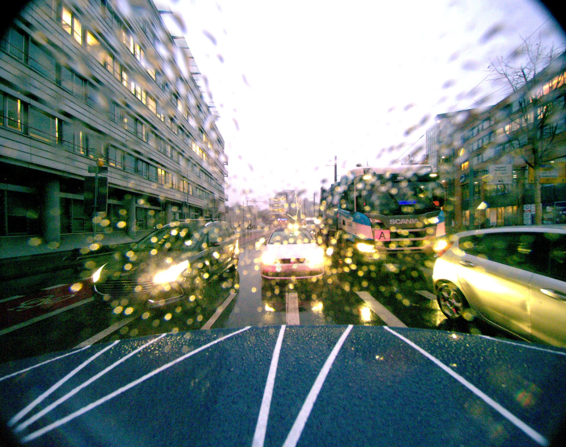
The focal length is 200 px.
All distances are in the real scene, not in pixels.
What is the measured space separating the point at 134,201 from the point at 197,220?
698 inches

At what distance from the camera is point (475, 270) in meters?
2.61

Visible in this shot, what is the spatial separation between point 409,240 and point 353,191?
1928 millimetres

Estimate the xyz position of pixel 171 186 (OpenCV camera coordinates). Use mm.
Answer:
(-12736, -4492, 22502)

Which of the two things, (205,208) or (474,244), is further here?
(205,208)

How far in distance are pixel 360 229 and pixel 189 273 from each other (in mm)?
4096

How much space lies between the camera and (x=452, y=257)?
120 inches

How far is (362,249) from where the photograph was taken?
16.9 feet

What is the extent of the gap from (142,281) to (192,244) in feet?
11.7

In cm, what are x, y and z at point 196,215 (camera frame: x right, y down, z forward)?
(-1472, -171, 3348)

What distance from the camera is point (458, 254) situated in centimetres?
295

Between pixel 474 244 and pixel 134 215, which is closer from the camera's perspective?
pixel 474 244

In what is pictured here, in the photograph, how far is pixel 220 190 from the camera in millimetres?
43634

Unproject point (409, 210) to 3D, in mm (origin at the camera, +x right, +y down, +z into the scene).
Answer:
(3249, -388, 5166)

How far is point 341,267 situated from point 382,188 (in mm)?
3072

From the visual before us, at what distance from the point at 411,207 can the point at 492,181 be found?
22341mm

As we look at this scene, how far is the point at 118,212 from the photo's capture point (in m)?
16.4

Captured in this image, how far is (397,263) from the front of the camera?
5.06 metres

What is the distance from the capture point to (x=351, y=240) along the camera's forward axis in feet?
18.3

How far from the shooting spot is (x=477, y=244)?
2.78m

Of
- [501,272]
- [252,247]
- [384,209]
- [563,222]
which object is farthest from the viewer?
[563,222]

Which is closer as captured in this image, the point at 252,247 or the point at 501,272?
the point at 501,272

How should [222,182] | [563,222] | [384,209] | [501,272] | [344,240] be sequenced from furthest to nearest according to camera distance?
[222,182], [563,222], [384,209], [344,240], [501,272]
